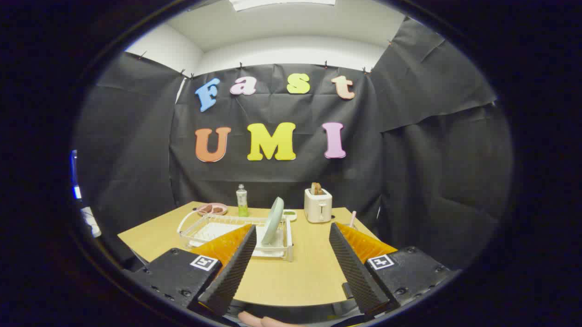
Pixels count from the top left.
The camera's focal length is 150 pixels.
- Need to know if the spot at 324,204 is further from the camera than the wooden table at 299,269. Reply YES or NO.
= YES
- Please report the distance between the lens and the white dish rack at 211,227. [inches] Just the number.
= 22.7
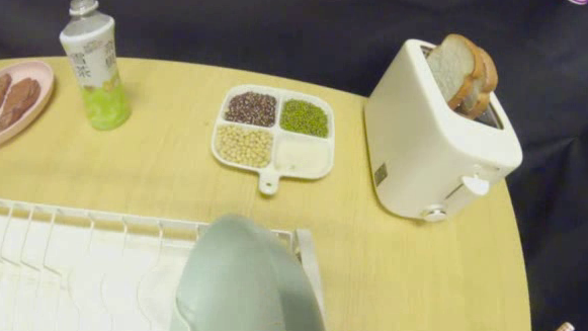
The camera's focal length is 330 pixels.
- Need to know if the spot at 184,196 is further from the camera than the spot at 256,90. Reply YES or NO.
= NO
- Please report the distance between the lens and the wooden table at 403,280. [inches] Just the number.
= 15.1
